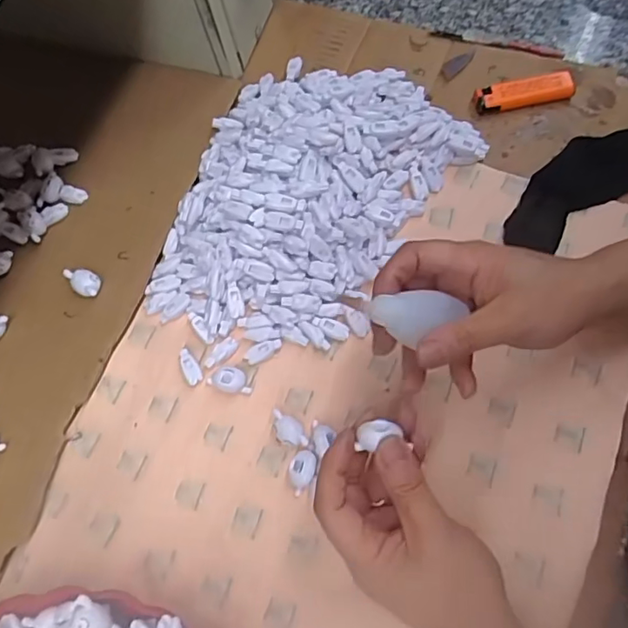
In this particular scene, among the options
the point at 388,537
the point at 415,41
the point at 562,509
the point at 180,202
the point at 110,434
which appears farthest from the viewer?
the point at 415,41

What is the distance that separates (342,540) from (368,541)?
0.01 m

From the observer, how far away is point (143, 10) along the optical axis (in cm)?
43.8

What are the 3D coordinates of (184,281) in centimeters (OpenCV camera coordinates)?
(-10.1, -2.5, 43.6)

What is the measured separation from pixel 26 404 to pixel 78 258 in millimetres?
118

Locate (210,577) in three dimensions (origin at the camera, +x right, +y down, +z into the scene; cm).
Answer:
(-6.7, 17.0, 35.8)

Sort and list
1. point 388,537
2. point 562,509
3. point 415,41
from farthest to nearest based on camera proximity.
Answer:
point 415,41, point 562,509, point 388,537

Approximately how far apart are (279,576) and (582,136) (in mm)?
407

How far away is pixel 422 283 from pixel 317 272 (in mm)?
116

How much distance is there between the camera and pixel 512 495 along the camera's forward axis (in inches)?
14.38

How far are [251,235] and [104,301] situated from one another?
0.412 feet

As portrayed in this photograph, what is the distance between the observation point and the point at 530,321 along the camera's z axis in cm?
29.1

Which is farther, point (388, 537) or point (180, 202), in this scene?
point (180, 202)

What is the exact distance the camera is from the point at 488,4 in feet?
1.70

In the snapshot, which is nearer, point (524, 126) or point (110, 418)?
point (110, 418)

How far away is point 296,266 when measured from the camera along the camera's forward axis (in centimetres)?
40.9

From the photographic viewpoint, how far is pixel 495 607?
26.5 cm

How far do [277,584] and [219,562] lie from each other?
0.130 ft

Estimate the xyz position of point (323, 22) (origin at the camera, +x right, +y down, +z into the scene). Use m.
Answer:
(0.009, -0.277, 0.529)

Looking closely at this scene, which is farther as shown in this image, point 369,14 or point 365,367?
point 369,14

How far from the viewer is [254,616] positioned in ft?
1.14

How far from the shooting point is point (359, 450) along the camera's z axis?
0.30 meters

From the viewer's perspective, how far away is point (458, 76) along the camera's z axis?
1.596 ft
